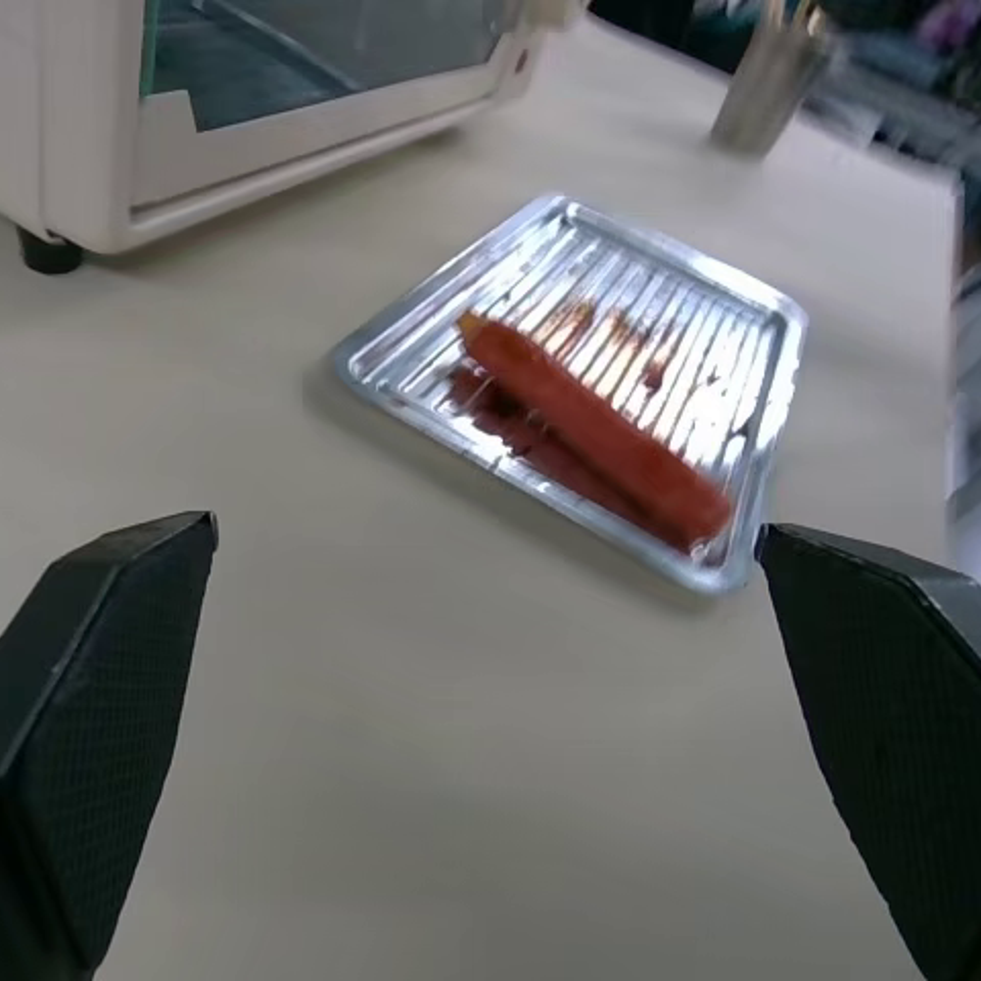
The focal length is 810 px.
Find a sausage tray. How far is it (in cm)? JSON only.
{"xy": [671, 332], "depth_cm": 36.0}
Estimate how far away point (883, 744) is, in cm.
7.4
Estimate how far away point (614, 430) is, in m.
0.269
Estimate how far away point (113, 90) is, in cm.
20.8
